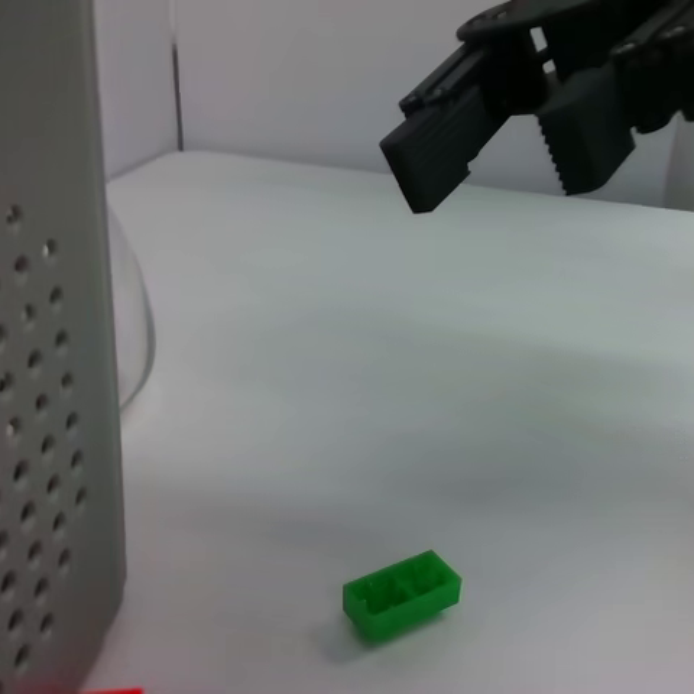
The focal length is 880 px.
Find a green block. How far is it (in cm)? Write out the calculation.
Position in the image: (404, 593)
Edge pixels: (349, 619), (457, 575)
Size in pixels = sqrt((457 - 349)^2 + (619 - 575)^2) = 117 px
True size ≈ 3.4 cm
Depth = focal length * true size / size in pixels = 880 * 3.4 / 117 = 25.6 cm
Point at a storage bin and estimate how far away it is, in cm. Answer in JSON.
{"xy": [20, 376], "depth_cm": 17.4}
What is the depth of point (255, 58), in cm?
69.4
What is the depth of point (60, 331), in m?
0.186
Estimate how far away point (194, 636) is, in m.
0.249
